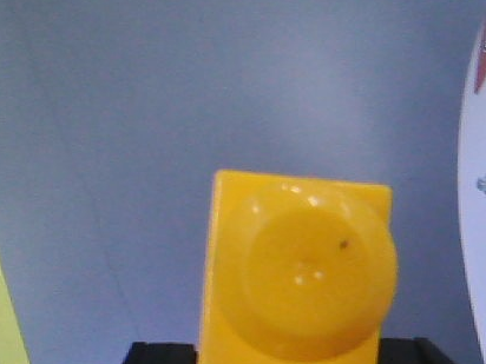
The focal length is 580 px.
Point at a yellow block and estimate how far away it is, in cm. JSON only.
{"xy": [299, 289], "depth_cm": 9.3}
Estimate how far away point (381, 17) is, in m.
1.573
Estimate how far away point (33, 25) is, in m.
1.472
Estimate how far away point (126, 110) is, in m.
1.371
